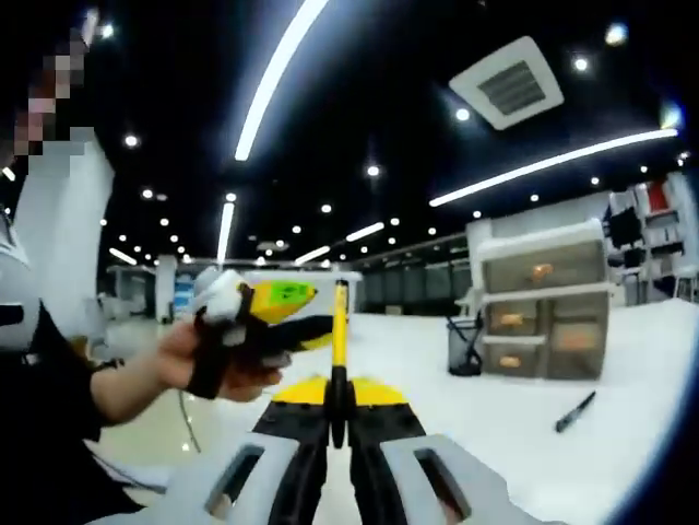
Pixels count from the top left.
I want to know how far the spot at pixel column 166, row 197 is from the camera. around 323.9 cm
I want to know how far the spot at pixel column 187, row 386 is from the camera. around 17.1 cm
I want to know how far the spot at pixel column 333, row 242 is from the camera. around 582.2 cm
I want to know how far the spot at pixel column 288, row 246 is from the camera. around 595.1 cm
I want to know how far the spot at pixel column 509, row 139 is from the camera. around 213.9 cm
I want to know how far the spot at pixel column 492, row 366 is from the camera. around 30.4 cm
